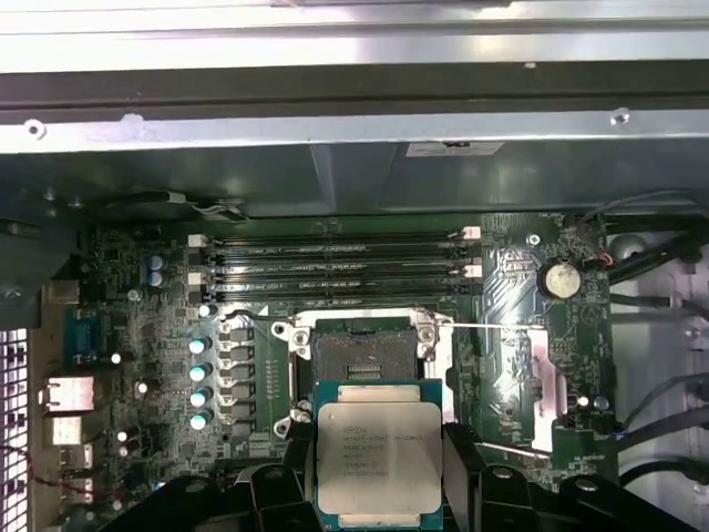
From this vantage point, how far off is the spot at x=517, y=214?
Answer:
10.0 in
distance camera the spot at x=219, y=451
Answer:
9.7 in
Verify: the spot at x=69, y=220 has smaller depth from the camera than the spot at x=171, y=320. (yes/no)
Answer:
yes
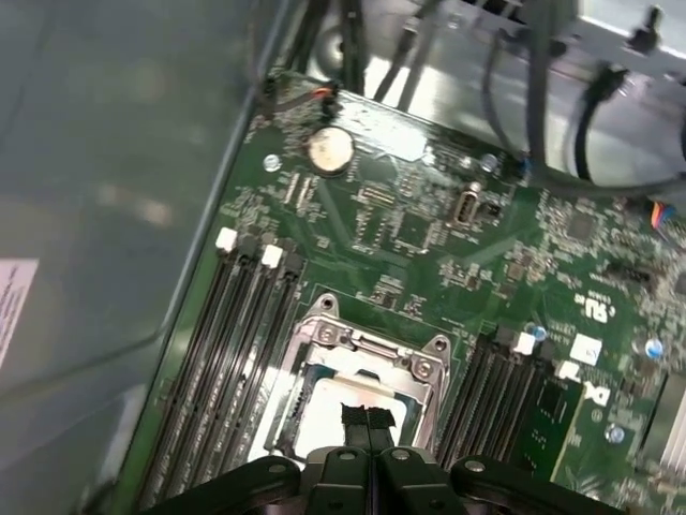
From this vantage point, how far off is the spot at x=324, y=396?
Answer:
7.5 in
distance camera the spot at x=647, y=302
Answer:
7.9 in
